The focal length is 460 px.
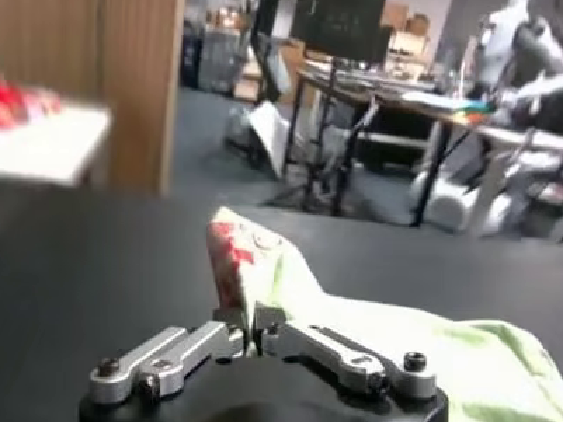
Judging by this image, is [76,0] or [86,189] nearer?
[86,189]

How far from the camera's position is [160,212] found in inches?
21.05

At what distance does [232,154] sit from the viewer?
366.7 centimetres

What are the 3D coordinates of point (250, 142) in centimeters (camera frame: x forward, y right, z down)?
(351.7, -24.5, -52.4)

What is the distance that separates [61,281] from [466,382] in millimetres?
315

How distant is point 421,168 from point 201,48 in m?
3.690

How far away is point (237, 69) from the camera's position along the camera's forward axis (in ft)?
18.891

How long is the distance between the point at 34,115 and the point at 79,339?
608mm

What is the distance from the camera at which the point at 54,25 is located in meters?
1.184

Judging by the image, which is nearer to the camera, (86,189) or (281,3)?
(86,189)

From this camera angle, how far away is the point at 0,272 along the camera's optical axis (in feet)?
1.189

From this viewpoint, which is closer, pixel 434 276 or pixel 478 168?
pixel 434 276

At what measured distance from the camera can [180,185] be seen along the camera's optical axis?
2.870m

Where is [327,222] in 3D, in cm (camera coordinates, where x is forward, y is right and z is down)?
(61.3, 5.8, 1.5)

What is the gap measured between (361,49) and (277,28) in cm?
91.6

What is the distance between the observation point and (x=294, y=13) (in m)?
2.968

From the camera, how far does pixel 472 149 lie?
3.356 meters

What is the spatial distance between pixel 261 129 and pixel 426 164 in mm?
1467

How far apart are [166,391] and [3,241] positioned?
340 mm

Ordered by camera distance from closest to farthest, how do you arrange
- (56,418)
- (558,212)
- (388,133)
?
(56,418) → (558,212) → (388,133)

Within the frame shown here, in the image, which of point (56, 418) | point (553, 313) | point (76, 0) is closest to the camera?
point (56, 418)

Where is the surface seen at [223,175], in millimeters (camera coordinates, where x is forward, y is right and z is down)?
(3178, -407, -243)

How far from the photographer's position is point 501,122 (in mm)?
1846
